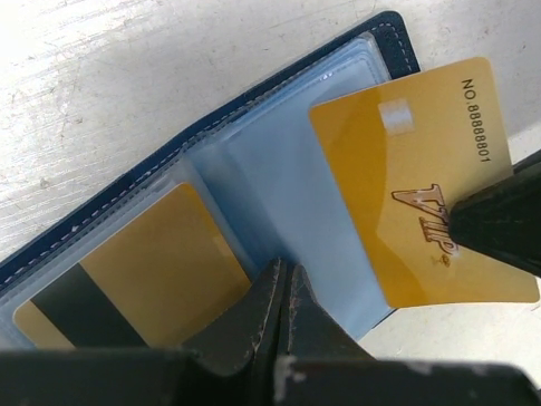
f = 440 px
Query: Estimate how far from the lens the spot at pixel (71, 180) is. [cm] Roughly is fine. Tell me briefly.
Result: The distance from the camera to the spot at pixel (71, 180) is 13 cm.
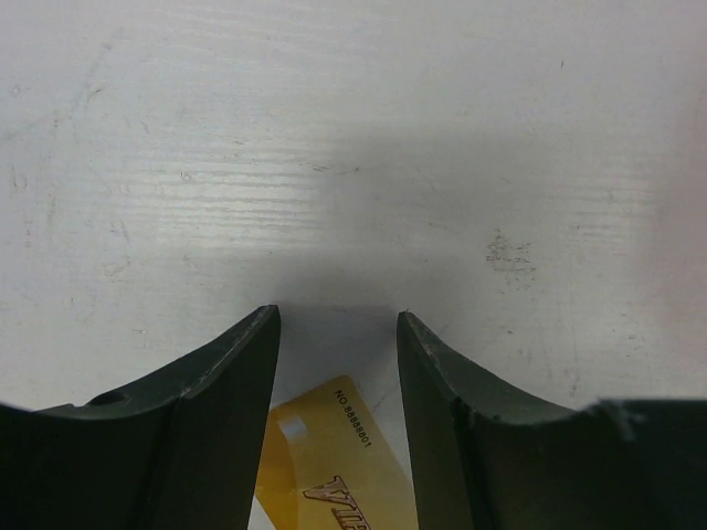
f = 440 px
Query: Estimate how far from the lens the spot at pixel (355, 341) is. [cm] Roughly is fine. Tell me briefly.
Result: The distance from the camera to the spot at pixel (355, 341) is 15 cm.
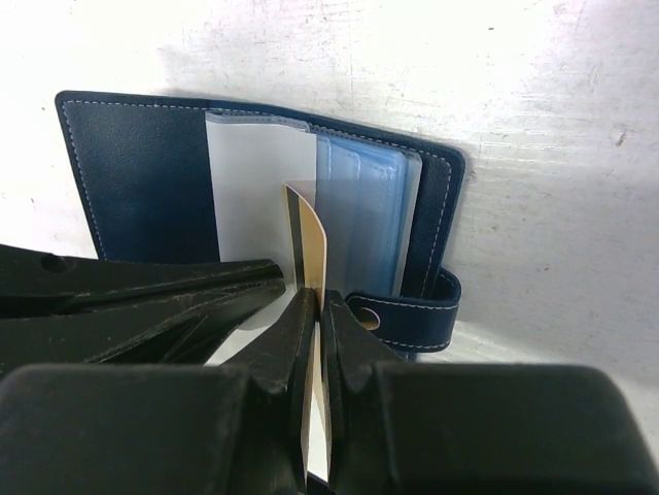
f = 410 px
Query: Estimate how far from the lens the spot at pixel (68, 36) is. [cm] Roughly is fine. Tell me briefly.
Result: The distance from the camera to the spot at pixel (68, 36) is 20 cm.
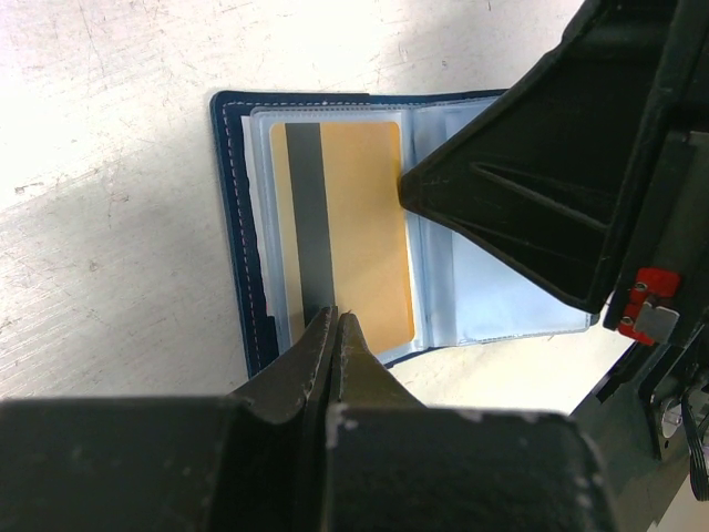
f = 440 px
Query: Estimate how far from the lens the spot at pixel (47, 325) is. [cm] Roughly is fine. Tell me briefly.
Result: The distance from the camera to the spot at pixel (47, 325) is 11 cm.
